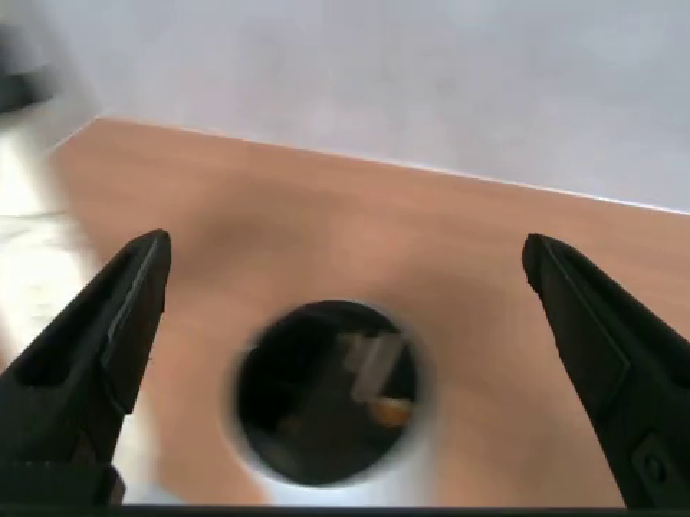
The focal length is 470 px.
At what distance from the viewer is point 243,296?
2.193 feet

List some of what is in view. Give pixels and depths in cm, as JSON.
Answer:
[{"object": "holder", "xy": [324, 388], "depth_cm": 33.6}]

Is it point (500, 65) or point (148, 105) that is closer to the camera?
point (500, 65)

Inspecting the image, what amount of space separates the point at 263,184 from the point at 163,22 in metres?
0.34

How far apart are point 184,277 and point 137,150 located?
443 mm

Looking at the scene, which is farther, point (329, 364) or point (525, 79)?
point (525, 79)

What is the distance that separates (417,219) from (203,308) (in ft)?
1.13

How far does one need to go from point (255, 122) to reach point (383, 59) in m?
0.32

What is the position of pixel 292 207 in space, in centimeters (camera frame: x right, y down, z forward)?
(-8.9, -8.6, 78.5)

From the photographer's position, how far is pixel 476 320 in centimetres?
58.7

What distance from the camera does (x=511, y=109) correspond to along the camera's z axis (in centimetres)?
65.5

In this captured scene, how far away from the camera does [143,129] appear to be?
1.05m

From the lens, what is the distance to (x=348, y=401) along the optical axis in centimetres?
32.7

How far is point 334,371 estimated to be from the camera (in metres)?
0.34

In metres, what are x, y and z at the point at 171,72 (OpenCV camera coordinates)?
(-0.341, -0.366, 0.903)

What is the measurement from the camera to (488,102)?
66.2cm

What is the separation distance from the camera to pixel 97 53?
0.97m

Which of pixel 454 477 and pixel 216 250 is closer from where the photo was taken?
pixel 454 477
